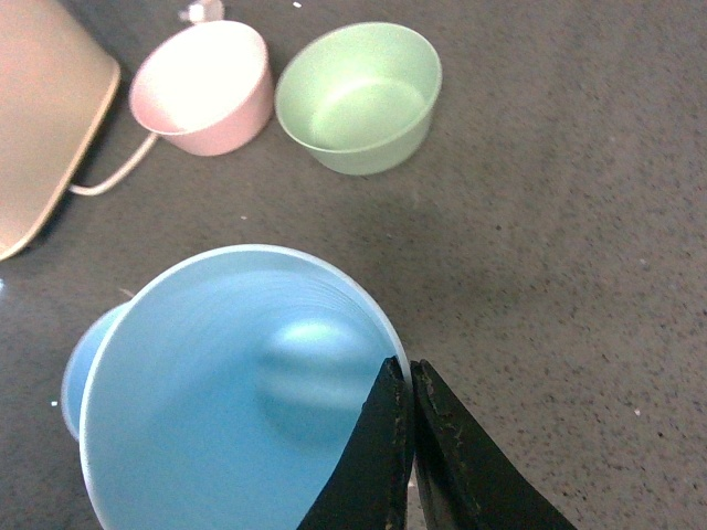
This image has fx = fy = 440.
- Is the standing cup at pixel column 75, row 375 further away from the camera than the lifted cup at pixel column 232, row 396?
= yes
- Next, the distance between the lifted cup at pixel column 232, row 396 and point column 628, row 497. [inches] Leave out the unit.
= 8.1
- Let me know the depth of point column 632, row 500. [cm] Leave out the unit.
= 22.1
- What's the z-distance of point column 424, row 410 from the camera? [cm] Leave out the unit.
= 7.9
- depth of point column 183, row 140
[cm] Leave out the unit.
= 33.9
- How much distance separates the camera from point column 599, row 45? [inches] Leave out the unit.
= 13.0
